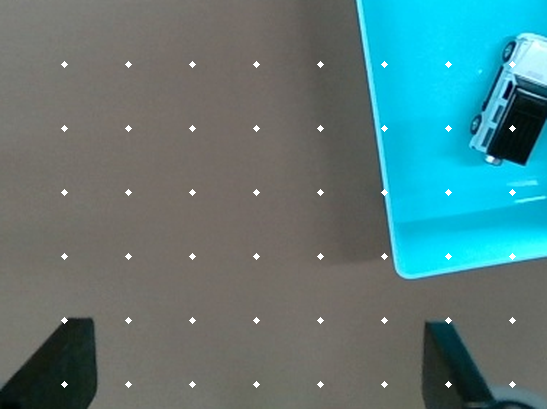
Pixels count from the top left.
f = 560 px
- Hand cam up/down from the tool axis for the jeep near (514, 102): up
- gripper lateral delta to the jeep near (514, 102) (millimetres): right by 215
